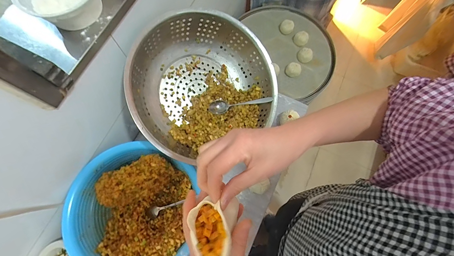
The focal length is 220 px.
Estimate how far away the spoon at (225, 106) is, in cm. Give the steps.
Opposite edges: (209, 105), (272, 101)
Real size across the line of sight ≈ 18.7 cm
Size in pixels = √((272 - 209)² + (105 - 101)²) = 63 px
Depth = focal length · real size / size in pixels = 220 · 18.7 / 63 = 65.3 cm
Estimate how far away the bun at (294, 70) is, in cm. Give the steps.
Opposite edges: (285, 69), (301, 69)
Real size across the line of sight ≈ 7.9 cm
Size in pixels = 301 - 285 = 16 px
Depth = focal length · real size / size in pixels = 220 · 7.9 / 16 = 108.6 cm
